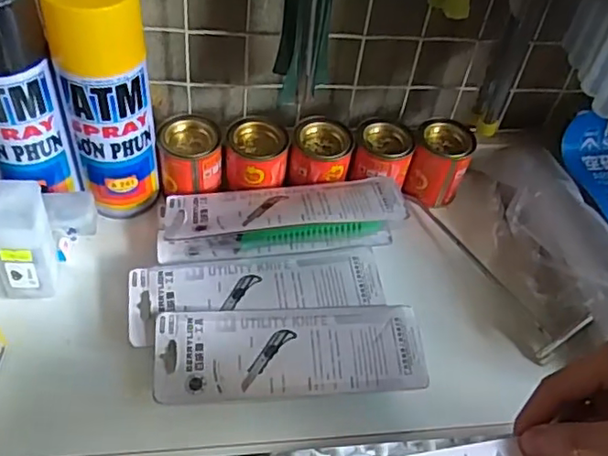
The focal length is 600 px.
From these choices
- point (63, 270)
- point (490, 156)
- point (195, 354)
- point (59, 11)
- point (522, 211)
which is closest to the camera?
point (59, 11)

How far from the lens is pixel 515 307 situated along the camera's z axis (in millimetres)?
495

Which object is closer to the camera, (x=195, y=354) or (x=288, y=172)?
(x=195, y=354)

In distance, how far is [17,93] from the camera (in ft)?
1.39

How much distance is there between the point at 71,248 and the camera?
500mm

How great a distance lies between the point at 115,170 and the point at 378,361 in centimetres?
26.4

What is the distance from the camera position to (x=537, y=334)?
476 millimetres

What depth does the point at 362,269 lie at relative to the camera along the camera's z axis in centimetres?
48.5

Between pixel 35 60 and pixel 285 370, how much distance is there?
28.4 cm

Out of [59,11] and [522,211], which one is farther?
[522,211]

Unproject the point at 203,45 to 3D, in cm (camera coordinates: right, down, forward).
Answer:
(-9.1, -16.5, 54.0)

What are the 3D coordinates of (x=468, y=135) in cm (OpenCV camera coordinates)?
(15.4, -8.6, 55.6)

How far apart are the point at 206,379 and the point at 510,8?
38.2 cm

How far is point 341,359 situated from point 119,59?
267 millimetres

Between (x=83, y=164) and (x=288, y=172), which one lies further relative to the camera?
(x=288, y=172)

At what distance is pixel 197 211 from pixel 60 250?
0.12m

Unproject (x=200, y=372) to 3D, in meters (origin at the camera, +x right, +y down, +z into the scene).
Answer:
(-0.074, 0.103, 0.427)

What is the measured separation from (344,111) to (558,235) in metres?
0.23

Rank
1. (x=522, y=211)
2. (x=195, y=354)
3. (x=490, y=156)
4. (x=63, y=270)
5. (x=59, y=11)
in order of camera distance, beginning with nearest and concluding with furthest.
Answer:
(x=59, y=11)
(x=195, y=354)
(x=63, y=270)
(x=522, y=211)
(x=490, y=156)

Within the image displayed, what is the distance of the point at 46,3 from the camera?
1.283 feet

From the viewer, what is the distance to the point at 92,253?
502mm

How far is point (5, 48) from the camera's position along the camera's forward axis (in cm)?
40.9

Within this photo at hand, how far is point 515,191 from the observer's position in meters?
0.56
